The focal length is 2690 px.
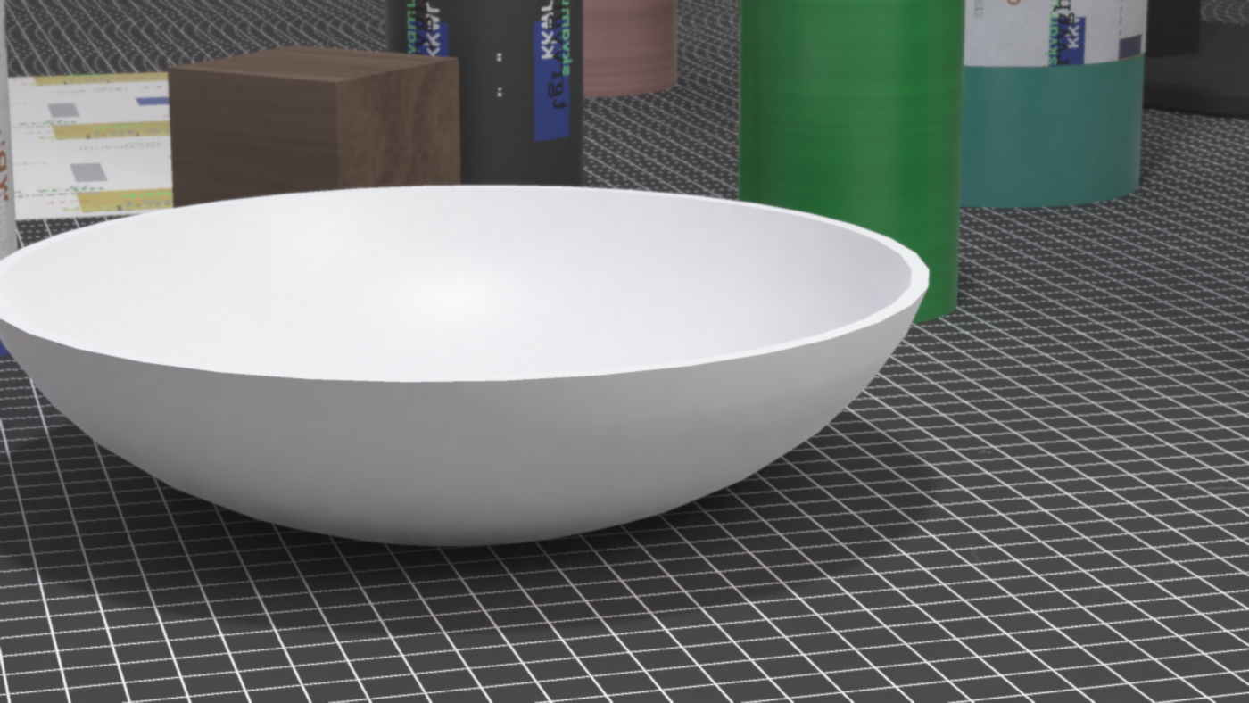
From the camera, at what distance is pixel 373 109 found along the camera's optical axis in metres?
0.652

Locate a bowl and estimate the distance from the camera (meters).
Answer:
(457, 318), 0.551 meters

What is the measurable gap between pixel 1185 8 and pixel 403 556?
0.631m

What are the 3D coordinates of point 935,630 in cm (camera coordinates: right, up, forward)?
(4.8, -4.3, 41.5)

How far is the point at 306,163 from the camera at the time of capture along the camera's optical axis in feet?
2.124

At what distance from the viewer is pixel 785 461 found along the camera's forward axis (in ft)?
1.664

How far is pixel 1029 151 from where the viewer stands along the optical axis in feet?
2.486

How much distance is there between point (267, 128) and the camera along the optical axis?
2.138 feet

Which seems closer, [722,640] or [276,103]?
[722,640]

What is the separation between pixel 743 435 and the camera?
431 millimetres

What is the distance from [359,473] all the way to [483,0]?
299 millimetres

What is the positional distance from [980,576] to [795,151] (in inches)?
7.50

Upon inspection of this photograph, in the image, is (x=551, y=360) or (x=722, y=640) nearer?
(x=722, y=640)

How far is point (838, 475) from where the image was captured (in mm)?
498

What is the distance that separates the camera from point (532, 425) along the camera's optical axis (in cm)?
40.8

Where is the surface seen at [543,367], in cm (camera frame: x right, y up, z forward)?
(-1.6, -0.3, 54.1)

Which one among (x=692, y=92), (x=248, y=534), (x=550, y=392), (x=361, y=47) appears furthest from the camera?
(x=361, y=47)

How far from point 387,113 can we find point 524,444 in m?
0.260
